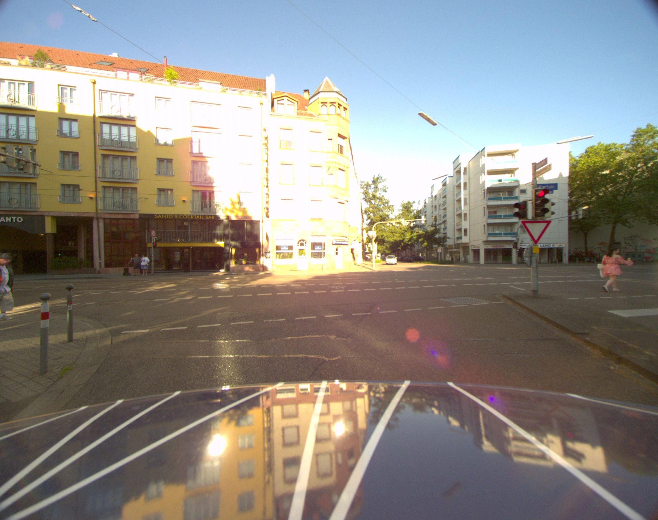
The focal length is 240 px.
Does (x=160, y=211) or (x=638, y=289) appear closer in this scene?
(x=638, y=289)

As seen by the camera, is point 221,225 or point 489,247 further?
point 489,247

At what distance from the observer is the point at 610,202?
117 feet

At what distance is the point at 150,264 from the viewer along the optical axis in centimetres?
1980

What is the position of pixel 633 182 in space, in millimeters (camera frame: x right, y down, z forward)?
(42580, -10845, 34848)

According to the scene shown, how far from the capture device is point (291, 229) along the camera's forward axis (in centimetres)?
2438

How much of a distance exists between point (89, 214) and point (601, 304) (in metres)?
31.8

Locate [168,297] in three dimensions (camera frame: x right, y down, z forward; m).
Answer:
(-6.18, 1.45, 9.32)

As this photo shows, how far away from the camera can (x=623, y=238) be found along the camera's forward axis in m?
42.6

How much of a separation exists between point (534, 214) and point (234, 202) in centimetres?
4373

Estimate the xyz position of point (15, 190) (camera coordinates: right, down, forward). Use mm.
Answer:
(-25408, -5653, 19345)

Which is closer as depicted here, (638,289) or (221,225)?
(638,289)

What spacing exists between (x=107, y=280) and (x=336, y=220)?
19312mm

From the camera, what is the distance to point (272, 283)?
1397cm

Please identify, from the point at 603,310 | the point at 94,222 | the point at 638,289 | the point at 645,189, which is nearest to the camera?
the point at 603,310

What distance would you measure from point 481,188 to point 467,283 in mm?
34310

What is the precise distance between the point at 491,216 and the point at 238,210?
3705 centimetres

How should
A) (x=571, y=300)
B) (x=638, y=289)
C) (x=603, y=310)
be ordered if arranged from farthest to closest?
(x=638, y=289), (x=571, y=300), (x=603, y=310)

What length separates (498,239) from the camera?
125 ft

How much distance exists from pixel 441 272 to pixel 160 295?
65.8 ft

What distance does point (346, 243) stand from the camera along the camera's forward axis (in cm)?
2699

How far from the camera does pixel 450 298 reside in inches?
336

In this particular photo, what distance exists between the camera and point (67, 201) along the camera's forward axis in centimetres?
1999
